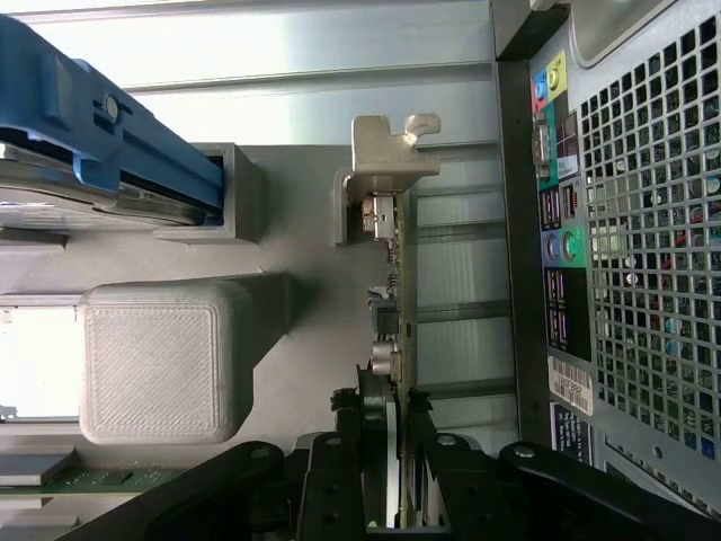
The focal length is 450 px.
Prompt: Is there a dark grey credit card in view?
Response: no

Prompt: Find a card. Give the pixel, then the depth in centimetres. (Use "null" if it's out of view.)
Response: column 393, row 306, 15 centimeters

